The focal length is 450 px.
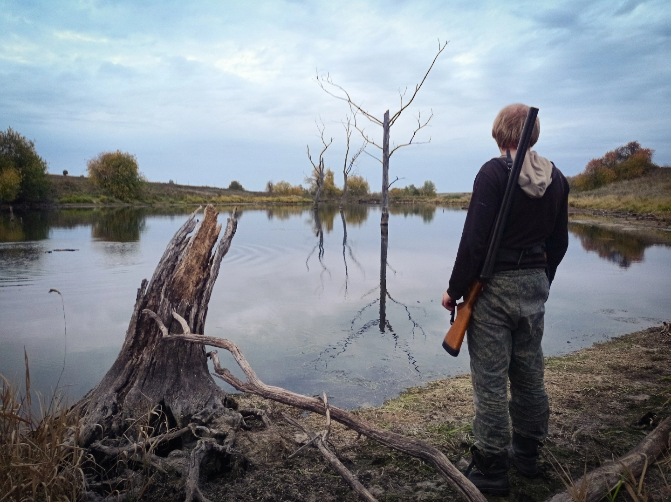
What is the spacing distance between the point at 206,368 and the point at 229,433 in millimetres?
607

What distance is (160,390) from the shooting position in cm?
313

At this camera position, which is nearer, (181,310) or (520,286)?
(520,286)

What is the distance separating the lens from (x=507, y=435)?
243cm

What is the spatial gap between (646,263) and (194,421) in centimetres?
1270

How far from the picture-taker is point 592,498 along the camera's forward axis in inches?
83.5

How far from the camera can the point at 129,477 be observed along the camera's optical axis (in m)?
2.42

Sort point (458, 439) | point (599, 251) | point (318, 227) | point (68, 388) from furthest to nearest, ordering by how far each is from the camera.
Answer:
point (318, 227), point (599, 251), point (68, 388), point (458, 439)

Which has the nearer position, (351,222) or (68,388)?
(68,388)

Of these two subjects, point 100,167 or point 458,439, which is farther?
point 100,167

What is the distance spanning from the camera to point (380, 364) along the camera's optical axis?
4945 millimetres

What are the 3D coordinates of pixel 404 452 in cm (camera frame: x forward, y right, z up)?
(222, 34, -100)

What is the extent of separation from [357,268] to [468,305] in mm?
8952

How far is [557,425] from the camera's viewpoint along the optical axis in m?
3.28

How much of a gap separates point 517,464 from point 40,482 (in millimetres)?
2545

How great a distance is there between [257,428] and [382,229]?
13952 millimetres

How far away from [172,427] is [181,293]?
92cm

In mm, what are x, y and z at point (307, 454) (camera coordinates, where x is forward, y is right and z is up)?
(2902, -183, -1324)

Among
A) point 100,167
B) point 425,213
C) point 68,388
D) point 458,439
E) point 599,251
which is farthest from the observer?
point 100,167

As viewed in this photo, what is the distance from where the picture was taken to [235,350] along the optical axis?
262cm

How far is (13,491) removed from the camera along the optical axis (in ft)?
6.71

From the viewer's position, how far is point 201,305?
335 centimetres

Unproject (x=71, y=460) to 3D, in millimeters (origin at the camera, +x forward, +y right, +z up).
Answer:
(2523, -1490, -1183)
